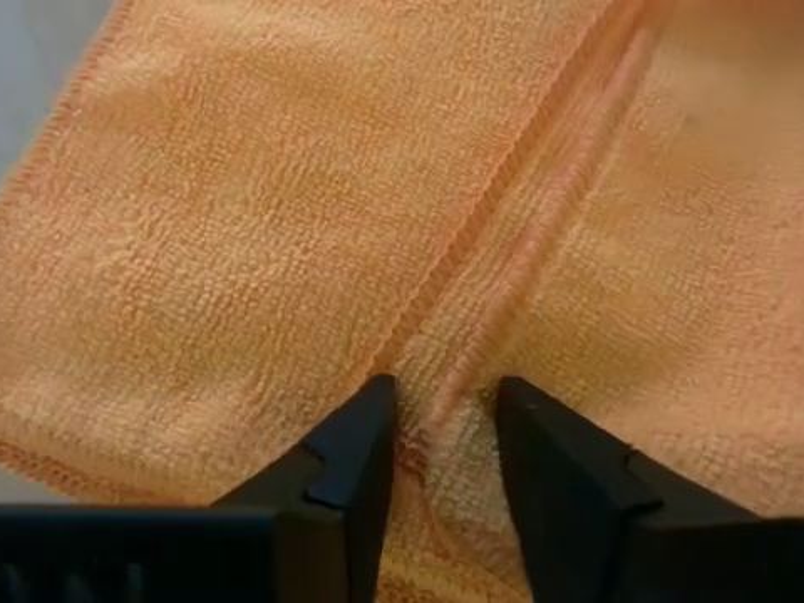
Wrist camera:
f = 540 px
Question: Need to align with the raised hem ridge at 449,377: what's my horizontal and vertical correction?
Answer: 0 mm right; 5 mm up

